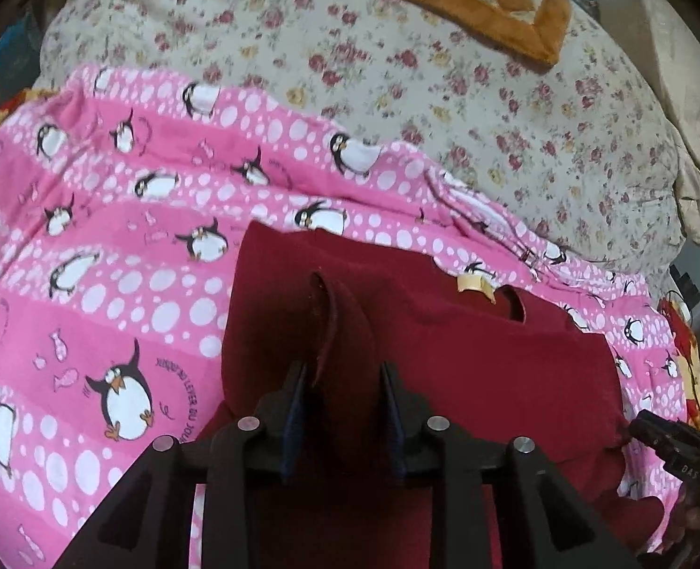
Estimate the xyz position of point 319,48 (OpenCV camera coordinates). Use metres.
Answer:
(-0.035, -0.285, 0.260)

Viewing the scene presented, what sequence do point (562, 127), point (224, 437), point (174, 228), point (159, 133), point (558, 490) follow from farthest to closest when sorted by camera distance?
1. point (562, 127)
2. point (159, 133)
3. point (174, 228)
4. point (224, 437)
5. point (558, 490)

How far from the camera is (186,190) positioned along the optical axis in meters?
0.257

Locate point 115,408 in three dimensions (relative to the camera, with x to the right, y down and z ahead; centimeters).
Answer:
(-12.6, 6.5, 10.6)

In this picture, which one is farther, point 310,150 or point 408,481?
point 310,150

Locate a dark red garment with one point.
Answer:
[464, 355]

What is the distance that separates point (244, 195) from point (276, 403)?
0.235 meters

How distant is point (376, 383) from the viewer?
0.357 ft

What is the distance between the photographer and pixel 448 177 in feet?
0.995

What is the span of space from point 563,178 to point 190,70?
0.546 m

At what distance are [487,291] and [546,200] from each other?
8.33 inches

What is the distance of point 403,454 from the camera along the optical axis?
7.0 centimetres

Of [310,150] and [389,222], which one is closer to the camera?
[310,150]

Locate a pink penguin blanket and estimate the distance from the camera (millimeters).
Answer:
(111, 261), 163 millimeters

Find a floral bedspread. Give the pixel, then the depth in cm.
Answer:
(440,97), 29.3 cm

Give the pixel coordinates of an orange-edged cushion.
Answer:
(487, 13)

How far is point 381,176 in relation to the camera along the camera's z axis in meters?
0.285

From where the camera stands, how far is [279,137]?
264 mm

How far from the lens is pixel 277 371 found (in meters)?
0.134

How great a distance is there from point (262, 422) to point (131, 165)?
0.335 m

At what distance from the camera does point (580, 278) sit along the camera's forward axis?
35.7 centimetres
